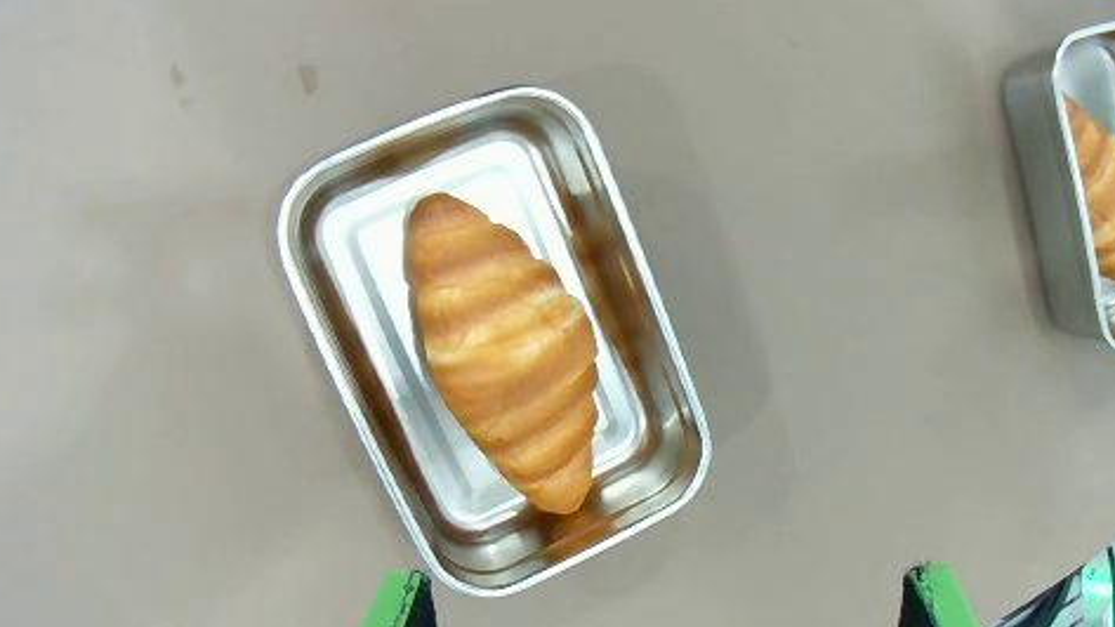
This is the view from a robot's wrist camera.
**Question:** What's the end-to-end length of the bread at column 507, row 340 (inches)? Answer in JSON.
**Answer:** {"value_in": 5.0}

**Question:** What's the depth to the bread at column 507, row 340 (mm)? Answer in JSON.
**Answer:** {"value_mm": 328}

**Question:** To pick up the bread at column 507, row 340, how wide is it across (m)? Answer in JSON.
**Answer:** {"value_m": 0.066}

